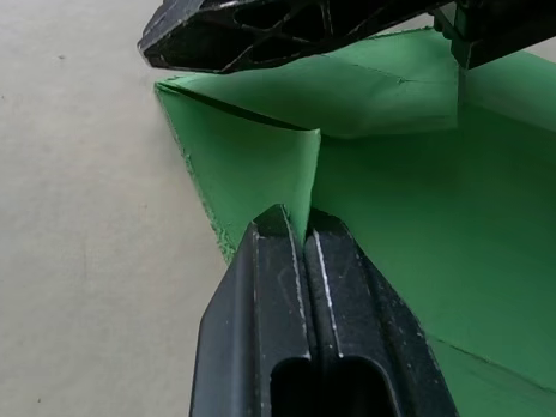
i need the depth for pixel (x=6, y=243)
(Unit: cm)
Answer: Approx. 8.9 cm
For this image, determine the depth of pixel (x=527, y=414). (Unit: cm)
Answer: Approx. 9.3 cm
distance camera pixel (x=212, y=130)
(Unit: cm)
Answer: Approx. 10.8 cm
What is the distance between the camera and pixel (x=476, y=252)? (Unit: cm)
Answer: Approx. 10.7 cm
I need the actual distance from pixel (x=249, y=316) to pixel (x=6, y=243), not the on-screen one. (Unit: cm)
Answer: Approx. 5.4 cm
How much farther from the camera is pixel (x=431, y=145) than pixel (x=249, y=316)? (Unit: cm)
Answer: Approx. 5.2 cm
what is distance between pixel (x=431, y=145) and pixel (x=476, y=252)
(Unit: cm)
Answer: Approx. 2.8 cm
